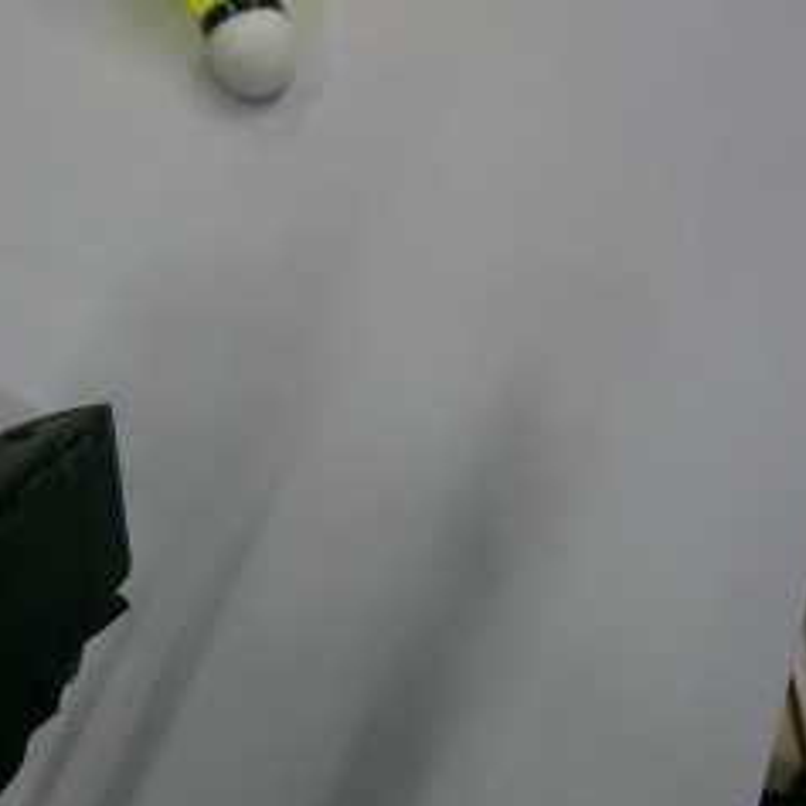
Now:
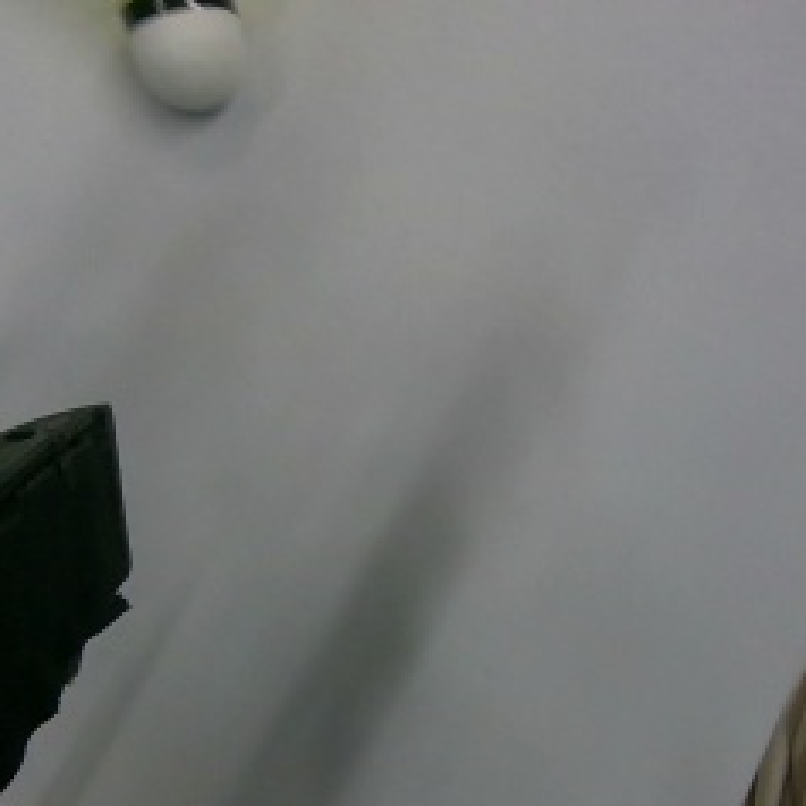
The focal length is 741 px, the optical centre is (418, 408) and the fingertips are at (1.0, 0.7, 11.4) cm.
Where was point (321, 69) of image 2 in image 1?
[352, 66]
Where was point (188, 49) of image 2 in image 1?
[247, 44]
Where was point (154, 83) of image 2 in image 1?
[222, 73]
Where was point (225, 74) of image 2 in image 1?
[278, 68]
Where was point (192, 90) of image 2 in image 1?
[251, 80]
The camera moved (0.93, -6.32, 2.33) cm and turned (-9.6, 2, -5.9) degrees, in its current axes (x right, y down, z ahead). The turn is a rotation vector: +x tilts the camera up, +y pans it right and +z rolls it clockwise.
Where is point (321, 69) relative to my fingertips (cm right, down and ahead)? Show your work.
In image 1: (352, 66)
Lens distortion: small
Without the rotation = (352, 66) rotated by (9.6, -2, 5.9) degrees = (364, -107)
Parallax in y = -107 - 69 = -176 px
Pixels from centre = -107 - 408 = -515 px
Depth = (focal length * move down - pixels from centre * move ahead) / parallax = (741 * (-6.32) - (-515) * 2.33) / (-176) = (-4683.12 - (-1199.95)) / (-176) = -3483.17 / (-176) = 19.8 cm
Right of the camera = (x - centre x) * depth / focal length = (321 - 418) * 19.8 / 741 = -2.6 cm
Down from the camera = (y - centre y) * depth / focal length = (69 - 408) * 19.8 / 741 = -9.1 cm
From the fingertips = (right, down, depth) - fingertips = (-2.6, -9.1, 19.8) - (1.0, 0.7, 11.4) = (-3.6, -9.8, 8.4) cm
Between the fingers? no
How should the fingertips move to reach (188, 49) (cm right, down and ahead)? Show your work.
In image 1: (247, 44)
Lens distortion: small
Without the rotation = (247, 44) rotated by (9.6, -2, 5.9) degrees = (249, -149)
Parallax in y = -149 - 49 = -198 px
Pixels from centre = -149 - 408 = -557 px
Depth = (focal length * move down - pixels from centre * move ahead) / parallax = (741 * (-6.32) - (-557) * 2.33) / (-198) = (-4683.12 - (-1297.81)) / (-198) = -3385.31 / (-198) = 17.1 cm
Right of the camera = (x - centre x) * depth / focal length = (188 - 418) * 17.1 / 741 = -5.3 cm
Down from the camera = (y - centre y) * depth / focal length = (49 - 408) * 17.1 / 741 = -8.3 cm
From the fingertips = (right, down, depth) - fingertips = (-5.3, -8.3, 17.1) - (1.0, 0.7, 11.4) = (-6.3, -9.0, 5.7) cm
Between the fingers? no
